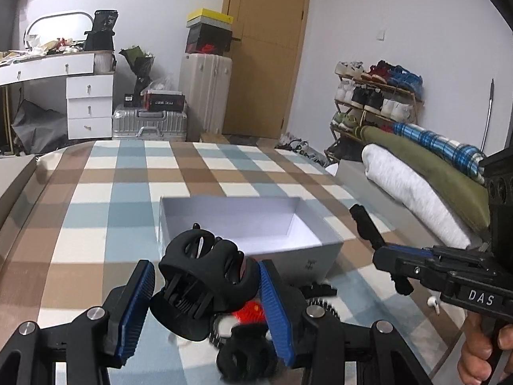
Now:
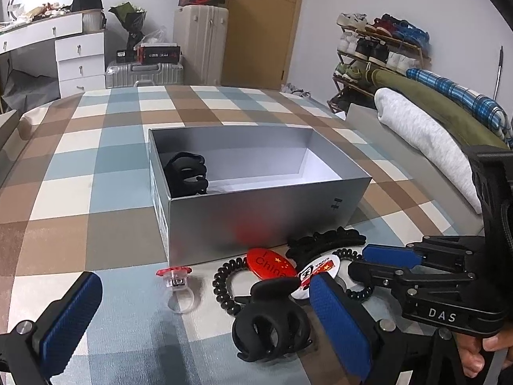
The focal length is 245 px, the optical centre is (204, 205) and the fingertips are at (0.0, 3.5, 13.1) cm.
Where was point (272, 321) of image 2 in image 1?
[247, 353]
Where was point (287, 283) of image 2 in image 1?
[261, 326]
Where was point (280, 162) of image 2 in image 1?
[271, 225]
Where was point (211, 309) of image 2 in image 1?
[202, 344]
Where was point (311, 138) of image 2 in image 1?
[298, 206]
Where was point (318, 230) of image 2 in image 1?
[296, 284]
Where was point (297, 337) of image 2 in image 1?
[268, 366]
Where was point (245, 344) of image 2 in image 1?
[224, 370]
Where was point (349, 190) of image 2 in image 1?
[323, 253]
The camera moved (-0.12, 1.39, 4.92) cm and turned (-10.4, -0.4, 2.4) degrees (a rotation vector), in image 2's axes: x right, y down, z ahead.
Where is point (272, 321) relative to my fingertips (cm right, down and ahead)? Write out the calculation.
Same point in image 1: (247, 353)
Lens distortion: too large to triangulate
Estimated depth: about 11.7 cm
Right of the camera: about 3.6 cm
Down from the camera: about 6.2 cm
Offset = (right, down, depth) - fingertips = (3.6, 6.2, 11.7) - (0.0, 3.5, 13.1) = (3.6, 2.7, -1.4) cm
Between the fingers? no
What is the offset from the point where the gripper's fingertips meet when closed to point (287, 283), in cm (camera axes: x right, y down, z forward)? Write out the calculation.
Same point in image 1: (261, 326)
Lens distortion: large, but it mostly cancels out here
Corrected for the turn = (261, 326) rotated by (10.4, 0.4, -2.4) degrees = (263, 273)
Shift in x = 263 - 287 = -24 px
Pixels from centre = 263 - 204 = 59 px
Depth = (focal length * move right - pixels from centre * move ahead) / shift = (245 * (-0.12) - 59 * 4.92) / (-24) = (-29.4 - 290.28) / (-24) = -319.68 / (-24) = 13.3 cm
Right of the camera: about 4.9 cm
Down from the camera: about 4.5 cm
Offset = (right, down, depth) - fingertips = (4.9, 4.5, 13.3) - (0.0, 3.5, 13.1) = (4.9, 1.0, 0.2) cm
Between the fingers? maybe
